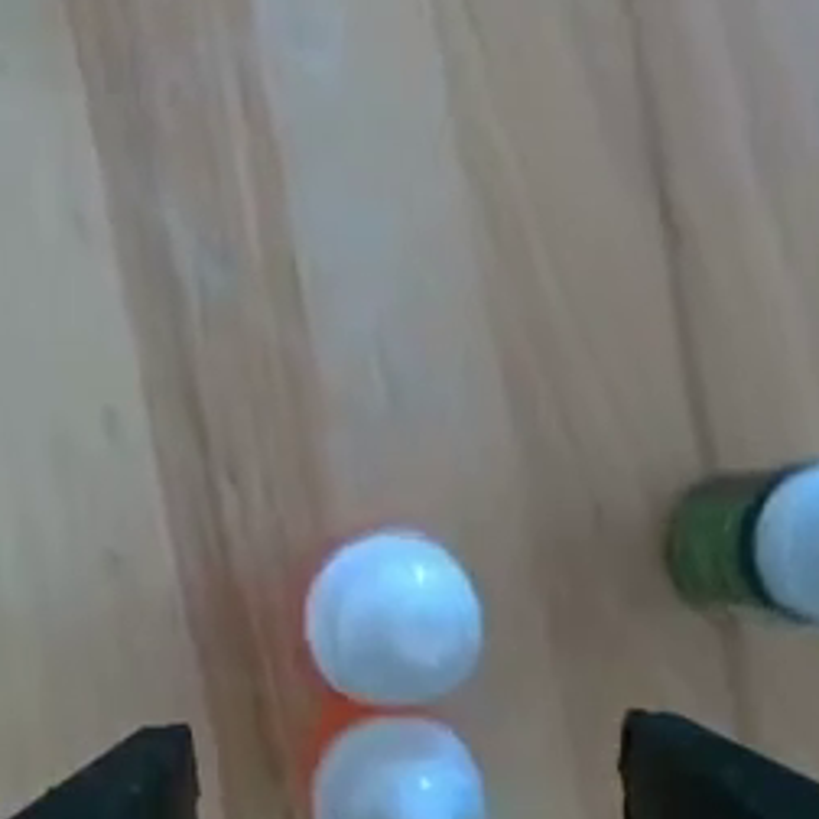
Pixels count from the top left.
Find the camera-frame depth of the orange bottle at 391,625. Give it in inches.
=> The camera is 3.8 inches from the orange bottle at 391,625.
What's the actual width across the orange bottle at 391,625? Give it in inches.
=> About 0.7 inches, judging by the image.
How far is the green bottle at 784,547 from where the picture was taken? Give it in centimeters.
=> Close to 10.9 centimeters.
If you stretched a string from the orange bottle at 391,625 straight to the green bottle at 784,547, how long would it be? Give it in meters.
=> It comes to 0.044 meters.
